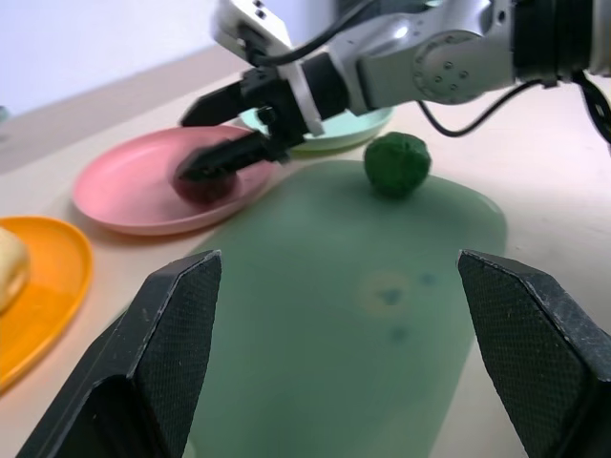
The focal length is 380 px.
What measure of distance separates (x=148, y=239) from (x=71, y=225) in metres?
0.065

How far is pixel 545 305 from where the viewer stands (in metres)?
0.067

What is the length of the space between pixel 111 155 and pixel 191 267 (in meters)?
0.391

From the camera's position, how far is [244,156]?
0.313 meters

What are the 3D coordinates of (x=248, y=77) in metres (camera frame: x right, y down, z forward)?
(-0.044, -0.119, 0.293)

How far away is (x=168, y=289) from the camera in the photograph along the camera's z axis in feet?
0.233

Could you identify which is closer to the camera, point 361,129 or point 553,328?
point 553,328

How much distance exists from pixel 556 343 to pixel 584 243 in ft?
0.922

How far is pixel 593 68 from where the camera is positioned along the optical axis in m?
0.224

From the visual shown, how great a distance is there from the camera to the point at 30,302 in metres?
0.270

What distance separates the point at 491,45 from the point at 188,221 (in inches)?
9.89

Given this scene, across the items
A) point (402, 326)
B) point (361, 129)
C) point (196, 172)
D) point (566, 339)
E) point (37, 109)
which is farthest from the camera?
point (37, 109)

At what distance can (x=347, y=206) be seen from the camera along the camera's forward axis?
0.338 metres

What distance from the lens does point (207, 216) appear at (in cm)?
31.8

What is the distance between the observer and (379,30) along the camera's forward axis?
26.6cm

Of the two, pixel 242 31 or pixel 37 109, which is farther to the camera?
pixel 37 109

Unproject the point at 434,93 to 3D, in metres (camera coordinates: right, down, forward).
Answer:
(0.092, -0.098, 0.268)

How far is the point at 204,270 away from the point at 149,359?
2.9cm

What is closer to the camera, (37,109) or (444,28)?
(444,28)

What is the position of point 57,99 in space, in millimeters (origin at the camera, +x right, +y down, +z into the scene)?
(-430, -228, 649)

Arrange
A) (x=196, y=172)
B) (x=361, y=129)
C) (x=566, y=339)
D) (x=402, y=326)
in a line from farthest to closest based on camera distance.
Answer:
(x=361, y=129), (x=196, y=172), (x=402, y=326), (x=566, y=339)

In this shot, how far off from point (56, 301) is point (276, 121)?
0.208 m

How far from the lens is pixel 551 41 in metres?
0.222
